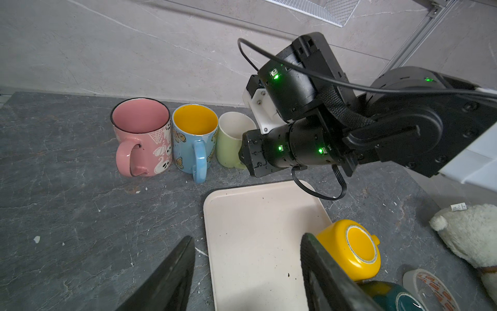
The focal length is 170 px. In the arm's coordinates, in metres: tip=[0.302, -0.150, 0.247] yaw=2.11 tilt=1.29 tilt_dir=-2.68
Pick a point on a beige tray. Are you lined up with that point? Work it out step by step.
Beige tray: pixel (250, 228)
Where the gripper would land, going straight down: (203, 308)
Gap right in the image ≈ 0.070 m
Gap up in the image ≈ 0.110 m
Image right, in the arm's axes = (cos(yaw), sin(yaw)) = (cos(2.11), sin(2.11)) = (-0.513, 0.858)
Image up, in the arm's axes = (-sin(yaw), cos(yaw)) = (-0.858, -0.513)
Move = gap right × image right + gap up × image up = 0.070 × (-0.513, 0.858) + 0.110 × (-0.858, -0.513) = (-0.130, 0.004) m
Goal = tip + move = (0.302, -0.150) + (-0.130, 0.004) = (0.172, -0.146) m
Length of the move = √((-0.130)² + 0.004²) = 0.130 m
Lined up (within 0.02 m)? 0.130 ≥ 0.02, so no
